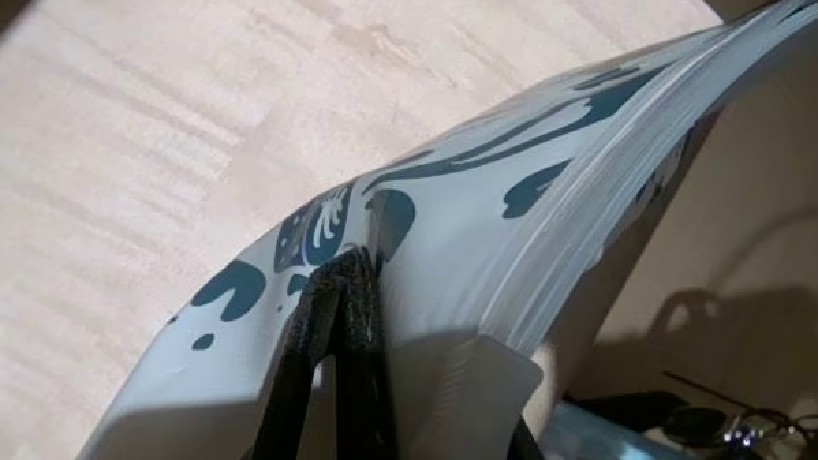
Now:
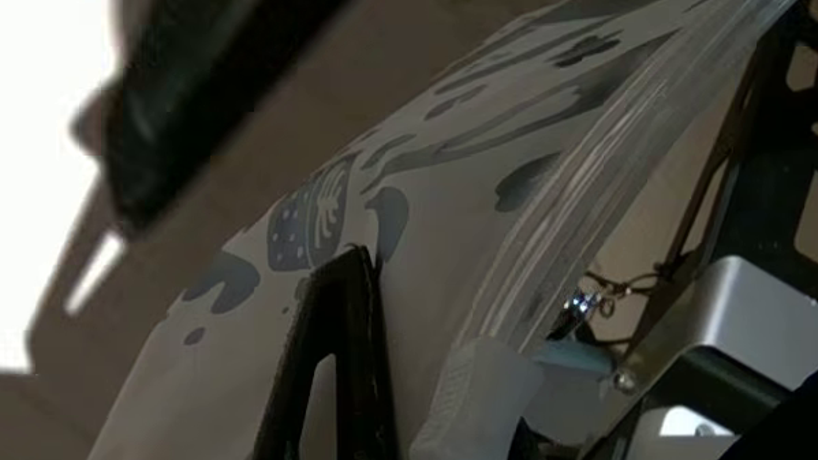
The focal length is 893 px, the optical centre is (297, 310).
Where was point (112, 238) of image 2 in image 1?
hidden
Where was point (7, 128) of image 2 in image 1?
[193, 199]
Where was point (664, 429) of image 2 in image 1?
out of view
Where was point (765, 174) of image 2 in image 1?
out of view
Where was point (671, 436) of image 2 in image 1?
out of view
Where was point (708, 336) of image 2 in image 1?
out of view
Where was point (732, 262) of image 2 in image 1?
out of view
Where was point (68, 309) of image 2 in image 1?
hidden
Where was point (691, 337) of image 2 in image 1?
out of view
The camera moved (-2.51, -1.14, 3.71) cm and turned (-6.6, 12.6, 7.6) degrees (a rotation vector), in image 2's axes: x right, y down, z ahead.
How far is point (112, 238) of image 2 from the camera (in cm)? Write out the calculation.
Same point in image 1: hidden, so can't triangulate
Depth ~ 21.7 cm
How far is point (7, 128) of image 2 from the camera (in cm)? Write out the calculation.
Same point in image 1: (193, 199)
Lens distortion: small
With the camera's turn undone = (193, 199) rotated by (6.6, -12.6, -7.6) degrees = (-41, 113)
Parallax in x = -41 - 7 = -48 px
Pixels from centre = -41 - 297 = -338 px
Depth = (focal length * move right - pixels from centre * move ahead) / parallax = (893 * (-2.51) - (-338) * 3.71) / (-48) = (-2241.43 - (-1253.98)) / (-48) = -987.45 / (-48) = 20.6 cm
